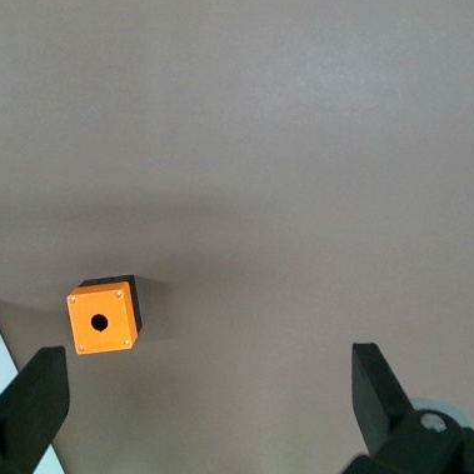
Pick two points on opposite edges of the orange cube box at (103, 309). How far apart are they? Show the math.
Physical span ~ 8.9 cm
Edge pixels: (99, 280), (109, 350)
Apparent span = sqrt((109 - 99)**2 + (350 - 280)**2) = 71 px
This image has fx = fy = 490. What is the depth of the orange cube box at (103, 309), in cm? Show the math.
Depth = focal length * physical span / apparent span = 490 * 8.9 / 71 = 61.4 cm
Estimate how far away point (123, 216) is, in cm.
64.7
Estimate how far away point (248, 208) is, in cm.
64.4
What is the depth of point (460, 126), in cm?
62.6
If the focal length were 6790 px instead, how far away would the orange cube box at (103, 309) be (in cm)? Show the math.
Depth = focal length * physical span / apparent span = 6790 * 8.9 / 71 = 851.1 cm
